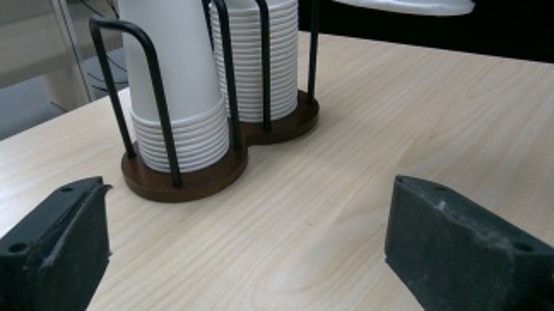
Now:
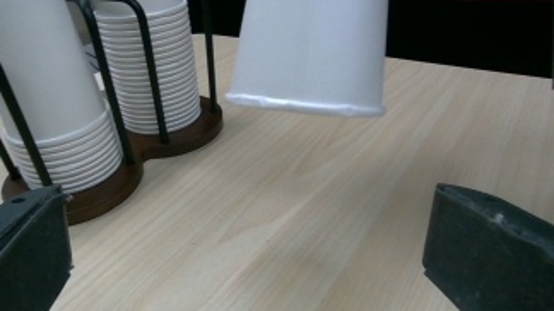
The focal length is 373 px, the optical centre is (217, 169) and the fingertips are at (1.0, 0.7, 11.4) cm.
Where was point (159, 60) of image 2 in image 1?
[272, 51]
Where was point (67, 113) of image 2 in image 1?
[193, 98]
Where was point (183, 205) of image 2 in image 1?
[293, 189]
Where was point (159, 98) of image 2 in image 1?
[268, 87]
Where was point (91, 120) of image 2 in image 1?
[212, 105]
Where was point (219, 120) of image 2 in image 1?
[316, 112]
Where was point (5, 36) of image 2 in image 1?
[154, 25]
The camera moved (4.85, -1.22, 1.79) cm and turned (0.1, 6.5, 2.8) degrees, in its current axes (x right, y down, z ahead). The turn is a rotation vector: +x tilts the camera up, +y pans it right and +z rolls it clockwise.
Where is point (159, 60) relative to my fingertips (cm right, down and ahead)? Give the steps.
Same point in image 1: (272, 51)
Lens distortion: small
With the camera's turn undone = (272, 51) rotated by (-0.1, -6.5, -2.8) degrees = (224, 51)
Parallax in x = 224 - 159 = 65 px
Pixels from centre = 224 - 217 = 7 px
Depth = (focal length * move right - pixels from centre * move ahead) / parallax = (373 * 4.85 - 7 * 1.79) / 65 = (1809.05 - 12.53) / 65 = 1796.52 / 65 = 27.6 cm
Right of the camera = (x - centre x) * depth / focal length = (159 - 217) * 27.6 / 373 = -4.3 cm
Down from the camera = (y - centre y) * depth / focal length = (60 - 169) * 27.6 / 373 = -8.1 cm
From the fingertips = (right, down, depth) - fingertips = (-4.3, -8.1, 27.6) - (1.0, 0.7, 11.4) = (-5.3, -8.8, 16.2) cm
Would closing now pinch that exact spot? no
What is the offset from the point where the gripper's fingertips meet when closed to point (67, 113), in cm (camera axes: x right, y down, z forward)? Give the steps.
Same point in image 1: (193, 98)
Lens distortion: small
With the camera's turn undone = (193, 98) rotated by (-0.1, -6.5, -2.8) degrees = (147, 100)
Parallax in x = 147 - 67 = 80 px
Pixels from centre = 147 - 217 = -70 px
Depth = (focal length * move right - pixels from centre * move ahead) / parallax = (373 * 4.85 - (-70) * 1.79) / 80 = (1809.05 - (-125.3)) / 80 = 1934.35 / 80 = 24.2 cm
Right of the camera = (x - centre x) * depth / focal length = (67 - 217) * 24.2 / 373 = -9.7 cm
Down from the camera = (y - centre y) * depth / focal length = (113 - 169) * 24.2 / 373 = -3.6 cm
From the fingertips = (right, down, depth) - fingertips = (-9.7, -3.6, 24.2) - (1.0, 0.7, 11.4) = (-10.7, -4.3, 12.8) cm
Would closing now pinch that exact spot? no
